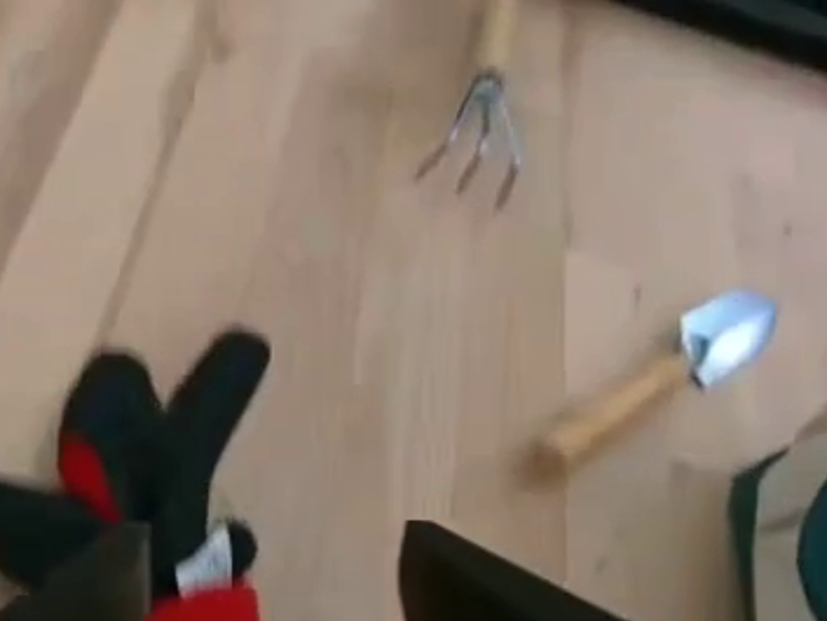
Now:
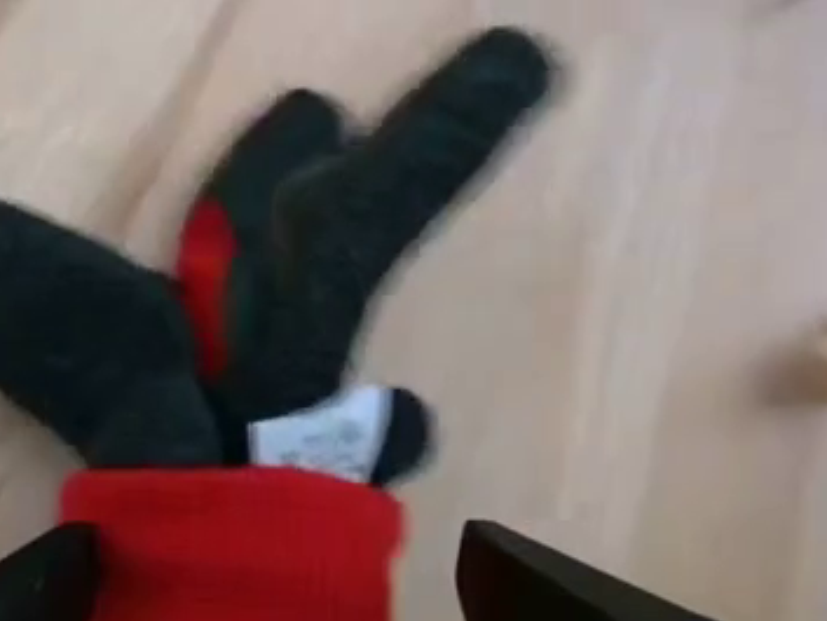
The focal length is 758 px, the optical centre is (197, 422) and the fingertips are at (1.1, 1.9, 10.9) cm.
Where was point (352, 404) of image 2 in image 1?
[215, 540]
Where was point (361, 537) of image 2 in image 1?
[238, 615]
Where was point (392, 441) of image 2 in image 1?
[235, 555]
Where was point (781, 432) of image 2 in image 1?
[540, 502]
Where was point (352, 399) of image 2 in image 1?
[214, 538]
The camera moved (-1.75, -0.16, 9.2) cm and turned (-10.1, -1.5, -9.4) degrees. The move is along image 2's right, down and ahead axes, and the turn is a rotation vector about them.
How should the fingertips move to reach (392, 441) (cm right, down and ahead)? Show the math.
Same point in image 1: (235, 555)
Lens distortion: small
Without the rotation = (235, 555) rotated by (10.1, 1.5, 9.4) degrees = (243, 427)
Parallax in x = 243 - 392 = -149 px
Pixels from centre = 243 - 197 = 46 px
Depth = (focal length * move right - pixels from centre * move ahead) / parallax = (758 * (-1.75) - 46 * 9.2) / (-149) = (-1326.5 - 423.2) / (-149) = -1749.7 / (-149) = 11.7 cm
Right of the camera = (x - centre x) * depth / focal length = (392 - 197) * 11.7 / 758 = 3.0 cm
Down from the camera = (y - centre y) * depth / focal length = (441 - 422) * 11.7 / 758 = 0.3 cm
From the fingertips = (right, down, depth) - fingertips = (3.0, 0.3, 11.7) - (1.1, 1.9, 10.9) = (1.9, -1.6, 0.8) cm
Would closing now pinch that exact spot? maybe
